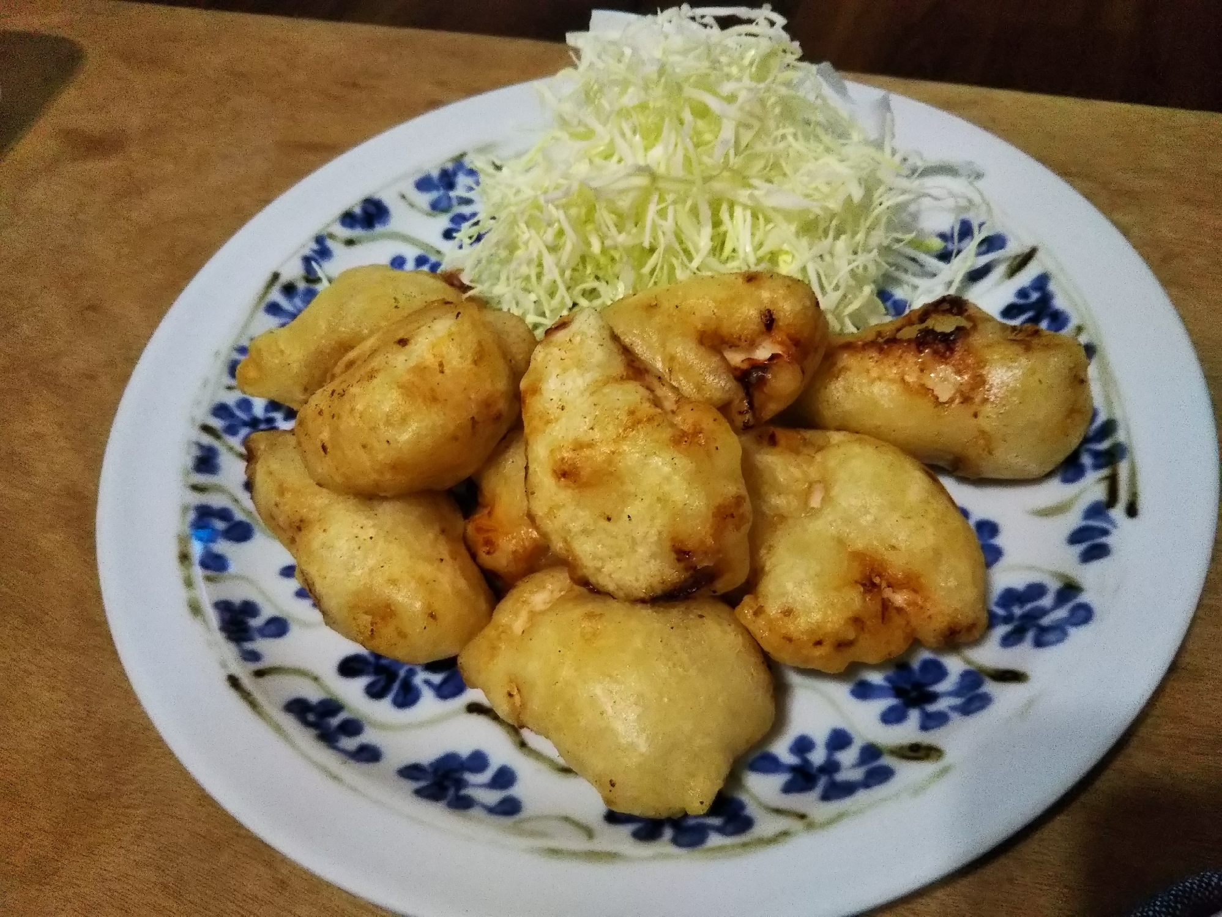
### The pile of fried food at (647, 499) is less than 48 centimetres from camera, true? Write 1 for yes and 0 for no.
1

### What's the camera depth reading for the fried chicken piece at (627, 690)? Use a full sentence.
Looking through the camera, the fried chicken piece at (627, 690) is about 25.3 centimetres away.

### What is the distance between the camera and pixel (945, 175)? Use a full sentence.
In this image, the depth of pixel (945, 175) is roughly 36.2 centimetres.

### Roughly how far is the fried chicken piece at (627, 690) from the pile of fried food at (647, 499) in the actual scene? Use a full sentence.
As the crow flies, the fried chicken piece at (627, 690) to the pile of fried food at (647, 499) is 3.7 centimetres.

